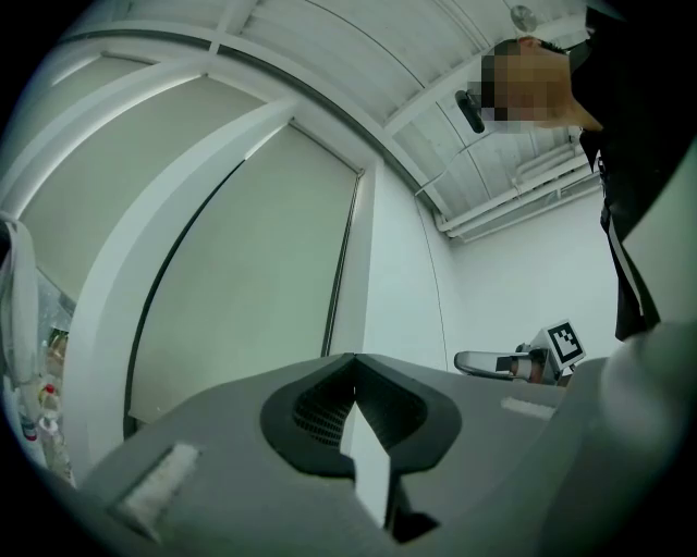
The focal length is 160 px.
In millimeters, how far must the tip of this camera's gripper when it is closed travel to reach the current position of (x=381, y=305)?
599

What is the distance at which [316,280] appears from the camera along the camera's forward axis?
0.785 m

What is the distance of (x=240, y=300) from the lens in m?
0.545

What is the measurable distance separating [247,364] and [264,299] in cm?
25.4

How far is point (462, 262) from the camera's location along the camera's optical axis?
1.772 meters

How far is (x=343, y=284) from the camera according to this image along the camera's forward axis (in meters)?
0.846

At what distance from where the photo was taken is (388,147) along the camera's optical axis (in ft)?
3.855

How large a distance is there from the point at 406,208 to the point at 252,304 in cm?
127.9

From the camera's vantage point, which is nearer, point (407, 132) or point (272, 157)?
point (272, 157)

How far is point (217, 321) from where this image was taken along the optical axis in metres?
0.474

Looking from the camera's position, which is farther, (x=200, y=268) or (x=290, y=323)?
(x=290, y=323)

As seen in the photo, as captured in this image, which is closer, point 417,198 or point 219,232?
point 219,232

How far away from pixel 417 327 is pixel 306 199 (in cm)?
94.5

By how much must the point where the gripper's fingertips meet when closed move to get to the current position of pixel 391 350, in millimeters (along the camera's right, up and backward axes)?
(172, -265, -538)

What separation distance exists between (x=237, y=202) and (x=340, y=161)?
0.952 metres

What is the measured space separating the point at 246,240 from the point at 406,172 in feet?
5.025

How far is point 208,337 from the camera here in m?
0.439

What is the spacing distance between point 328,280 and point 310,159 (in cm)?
86.3

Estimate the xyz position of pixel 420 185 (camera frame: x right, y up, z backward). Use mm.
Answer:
(720, 907, -1451)

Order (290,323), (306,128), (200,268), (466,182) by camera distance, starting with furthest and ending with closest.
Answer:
1. (466,182)
2. (306,128)
3. (290,323)
4. (200,268)

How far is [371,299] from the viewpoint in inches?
26.16

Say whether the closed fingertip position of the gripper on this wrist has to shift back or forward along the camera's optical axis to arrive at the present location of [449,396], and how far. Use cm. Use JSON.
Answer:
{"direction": "back", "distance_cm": 5.7}

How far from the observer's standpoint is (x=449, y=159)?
1.287 m

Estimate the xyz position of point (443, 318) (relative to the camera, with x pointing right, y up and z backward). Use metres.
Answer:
(0.703, -0.316, -1.102)

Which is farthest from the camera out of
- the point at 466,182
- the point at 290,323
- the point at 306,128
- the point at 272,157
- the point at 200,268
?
the point at 466,182

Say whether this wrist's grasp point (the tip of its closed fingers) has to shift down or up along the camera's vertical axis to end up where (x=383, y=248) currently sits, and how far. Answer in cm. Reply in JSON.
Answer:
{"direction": "up", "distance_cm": 19.4}

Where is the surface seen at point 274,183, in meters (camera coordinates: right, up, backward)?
(-0.392, 0.492, -0.763)
